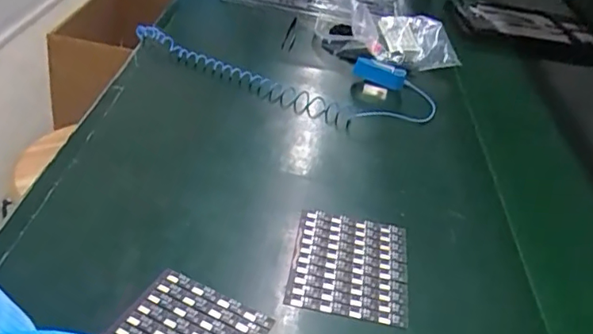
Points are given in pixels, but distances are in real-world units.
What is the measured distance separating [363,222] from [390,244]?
0.03 m

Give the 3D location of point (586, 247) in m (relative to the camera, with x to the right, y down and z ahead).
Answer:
(0.373, 0.104, 0.709)

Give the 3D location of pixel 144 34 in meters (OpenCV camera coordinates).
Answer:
(-0.177, -0.154, 0.644)

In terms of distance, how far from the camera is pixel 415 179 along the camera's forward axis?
494mm

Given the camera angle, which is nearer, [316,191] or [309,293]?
[309,293]

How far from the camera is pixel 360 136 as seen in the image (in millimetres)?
545

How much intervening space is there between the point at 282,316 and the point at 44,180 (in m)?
0.22

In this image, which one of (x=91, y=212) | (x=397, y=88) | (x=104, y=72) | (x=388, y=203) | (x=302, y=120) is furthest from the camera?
(x=104, y=72)

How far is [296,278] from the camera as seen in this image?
379mm

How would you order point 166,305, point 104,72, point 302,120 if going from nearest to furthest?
point 166,305
point 302,120
point 104,72

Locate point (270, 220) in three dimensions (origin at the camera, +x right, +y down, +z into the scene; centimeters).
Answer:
(-2.0, 4.1, 42.8)

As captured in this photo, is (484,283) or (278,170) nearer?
(484,283)

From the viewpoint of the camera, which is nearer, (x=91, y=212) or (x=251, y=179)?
(x=91, y=212)

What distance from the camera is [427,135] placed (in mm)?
578

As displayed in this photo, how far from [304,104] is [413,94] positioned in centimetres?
13.5

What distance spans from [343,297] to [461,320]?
0.282ft

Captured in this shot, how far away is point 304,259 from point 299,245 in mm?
14

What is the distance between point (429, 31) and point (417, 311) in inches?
18.59

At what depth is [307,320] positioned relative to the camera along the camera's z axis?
0.35 m

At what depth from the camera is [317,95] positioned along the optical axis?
59.5 cm

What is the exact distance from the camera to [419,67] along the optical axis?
27.08 inches

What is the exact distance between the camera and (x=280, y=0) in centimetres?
77.8

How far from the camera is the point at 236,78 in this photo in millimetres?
591
